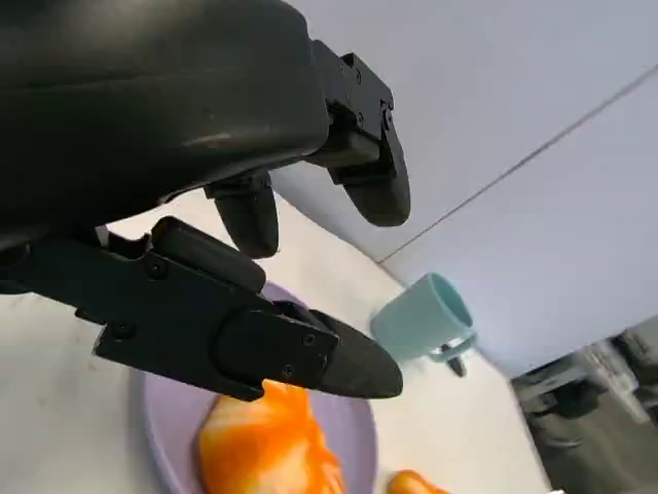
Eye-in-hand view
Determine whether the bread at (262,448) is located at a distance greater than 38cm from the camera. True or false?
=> false
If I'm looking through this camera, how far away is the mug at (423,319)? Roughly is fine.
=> Roughly 43cm.
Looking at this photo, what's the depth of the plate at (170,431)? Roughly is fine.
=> 23cm or so.
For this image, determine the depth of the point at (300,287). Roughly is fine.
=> About 43cm from the camera.
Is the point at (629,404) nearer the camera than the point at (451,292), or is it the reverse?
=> The point at (451,292), it seems.
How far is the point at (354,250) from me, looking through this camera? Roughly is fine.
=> Somewhere near 58cm.
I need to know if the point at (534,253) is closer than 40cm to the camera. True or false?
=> false
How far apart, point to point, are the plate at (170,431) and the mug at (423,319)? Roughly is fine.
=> About 28cm.
